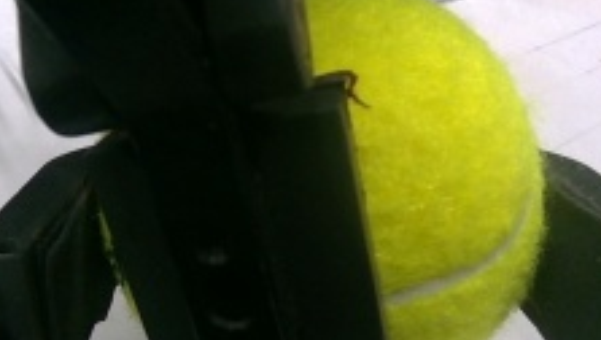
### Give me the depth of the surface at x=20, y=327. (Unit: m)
~0.06 meters

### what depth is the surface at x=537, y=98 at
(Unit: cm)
~27 centimeters

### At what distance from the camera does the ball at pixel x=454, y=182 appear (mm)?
~59 millimeters

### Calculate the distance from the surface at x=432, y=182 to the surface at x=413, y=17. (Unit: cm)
~2 centimeters

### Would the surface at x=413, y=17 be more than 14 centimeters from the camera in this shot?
no

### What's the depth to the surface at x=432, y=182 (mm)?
~59 millimeters

